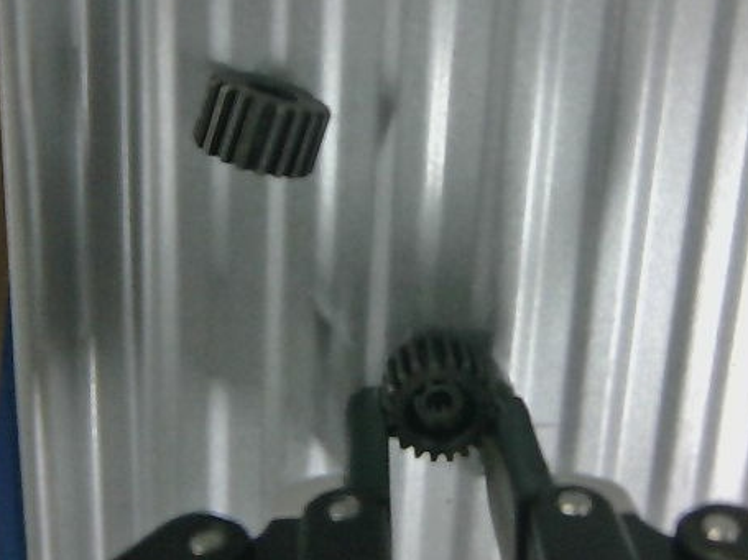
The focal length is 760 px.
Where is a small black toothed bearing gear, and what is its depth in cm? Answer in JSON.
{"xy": [436, 391], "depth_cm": 14.6}
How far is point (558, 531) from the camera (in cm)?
10.7
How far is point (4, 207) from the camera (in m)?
0.15
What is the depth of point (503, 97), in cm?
14.2
